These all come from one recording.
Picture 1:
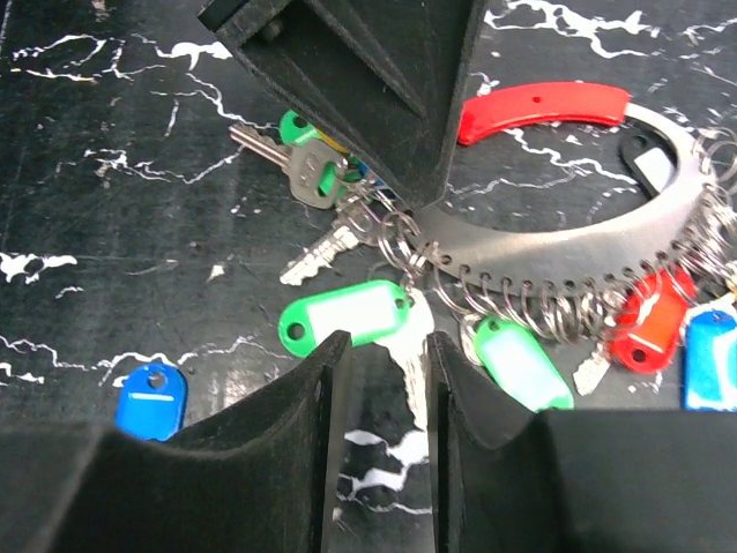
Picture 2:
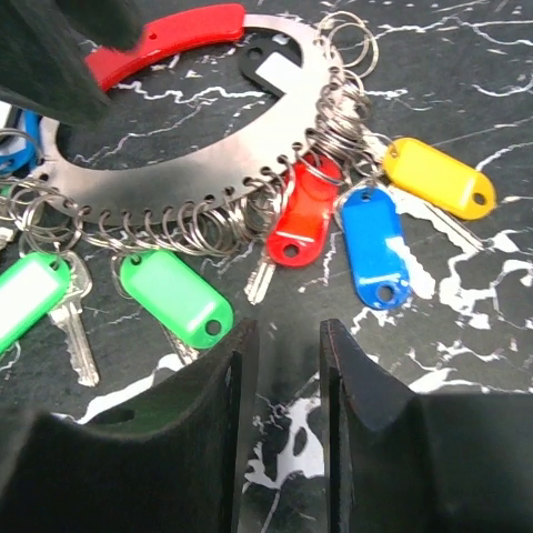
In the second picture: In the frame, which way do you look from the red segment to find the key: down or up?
Down.
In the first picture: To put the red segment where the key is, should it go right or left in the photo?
Left.
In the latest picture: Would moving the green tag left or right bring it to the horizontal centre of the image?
Right.
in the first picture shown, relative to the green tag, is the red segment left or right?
Right.
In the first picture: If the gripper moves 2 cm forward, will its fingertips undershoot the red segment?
Yes.
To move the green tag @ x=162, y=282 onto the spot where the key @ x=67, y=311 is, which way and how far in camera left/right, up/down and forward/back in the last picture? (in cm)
3.7 cm to the left, then 1.1 cm down, then 0.2 cm forward.
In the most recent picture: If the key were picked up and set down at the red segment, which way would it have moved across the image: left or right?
Right.
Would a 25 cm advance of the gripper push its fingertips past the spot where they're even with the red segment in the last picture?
Yes.
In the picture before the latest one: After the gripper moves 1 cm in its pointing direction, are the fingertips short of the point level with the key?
Yes.
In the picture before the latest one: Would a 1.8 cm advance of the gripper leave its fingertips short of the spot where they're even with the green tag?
Yes.
